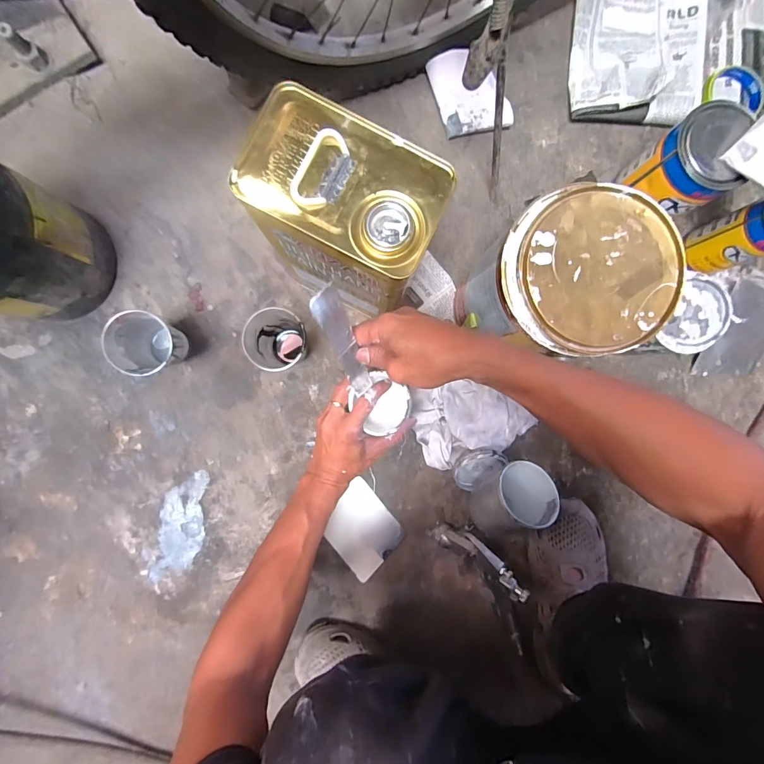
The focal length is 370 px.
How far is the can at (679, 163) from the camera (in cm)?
49.2
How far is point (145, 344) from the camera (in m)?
0.451
